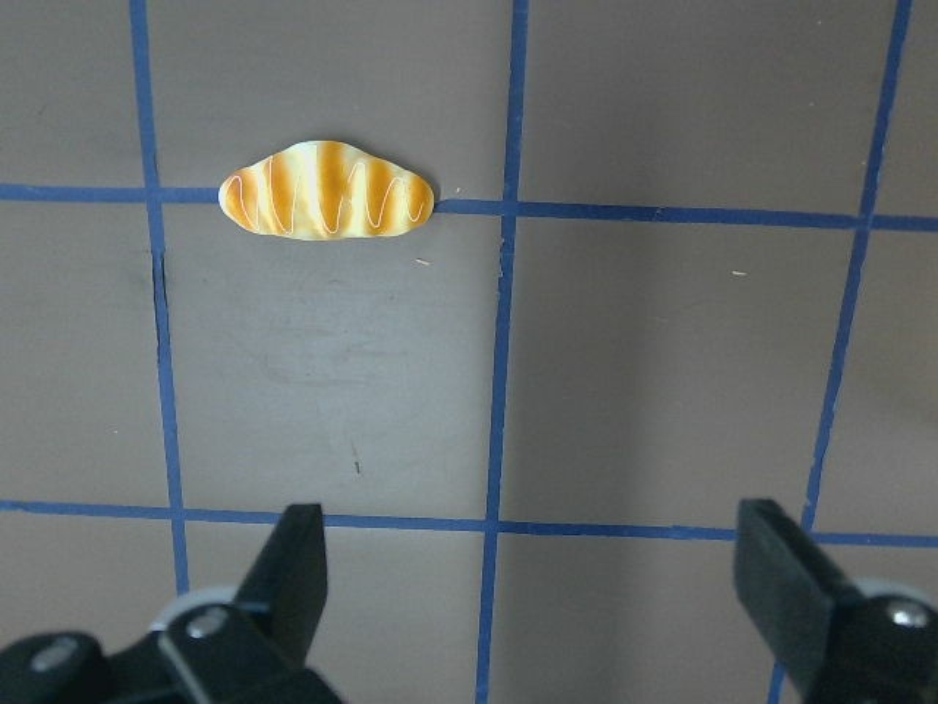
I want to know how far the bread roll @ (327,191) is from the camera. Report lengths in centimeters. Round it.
42 cm or so.
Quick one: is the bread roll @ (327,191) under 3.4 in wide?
yes
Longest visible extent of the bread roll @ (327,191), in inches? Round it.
5 in or so.
